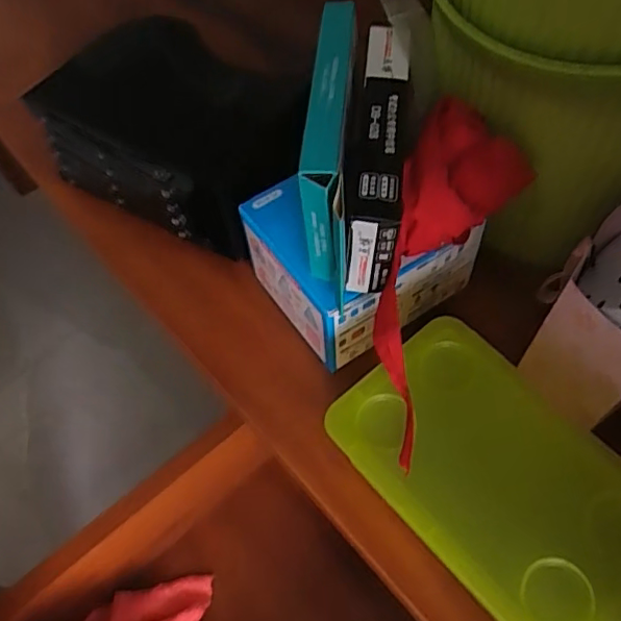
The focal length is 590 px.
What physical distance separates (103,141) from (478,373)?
327mm

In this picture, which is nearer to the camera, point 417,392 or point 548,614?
point 548,614

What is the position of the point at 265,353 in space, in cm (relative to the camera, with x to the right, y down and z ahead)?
(-3.3, 3.2, 43.4)

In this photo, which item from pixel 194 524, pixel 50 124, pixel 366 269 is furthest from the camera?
pixel 194 524

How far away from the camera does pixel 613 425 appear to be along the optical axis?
0.39m

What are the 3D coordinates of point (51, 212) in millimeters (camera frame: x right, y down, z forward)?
(-705, -268, 1628)

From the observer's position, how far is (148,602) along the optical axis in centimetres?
49.8

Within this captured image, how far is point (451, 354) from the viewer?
0.34m

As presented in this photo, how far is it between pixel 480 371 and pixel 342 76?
0.18m

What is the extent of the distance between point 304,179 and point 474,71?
0.494 ft

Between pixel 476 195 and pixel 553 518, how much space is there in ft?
0.59

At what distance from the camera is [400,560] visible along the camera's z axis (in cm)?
35.6

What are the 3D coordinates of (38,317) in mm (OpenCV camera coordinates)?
(-804, 20, 1761)

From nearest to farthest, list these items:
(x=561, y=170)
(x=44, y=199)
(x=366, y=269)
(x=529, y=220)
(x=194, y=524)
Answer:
(x=366, y=269)
(x=561, y=170)
(x=529, y=220)
(x=194, y=524)
(x=44, y=199)

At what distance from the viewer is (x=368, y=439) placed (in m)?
0.31

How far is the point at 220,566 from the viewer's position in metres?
0.54

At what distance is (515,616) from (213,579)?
32.6 cm

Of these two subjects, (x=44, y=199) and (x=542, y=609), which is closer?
(x=542, y=609)

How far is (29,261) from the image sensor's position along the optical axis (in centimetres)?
169.4

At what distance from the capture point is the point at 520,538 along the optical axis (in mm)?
284

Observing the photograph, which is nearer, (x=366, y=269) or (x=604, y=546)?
(x=604, y=546)

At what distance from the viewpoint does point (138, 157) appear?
17.50 inches

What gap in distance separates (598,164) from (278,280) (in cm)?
21.5
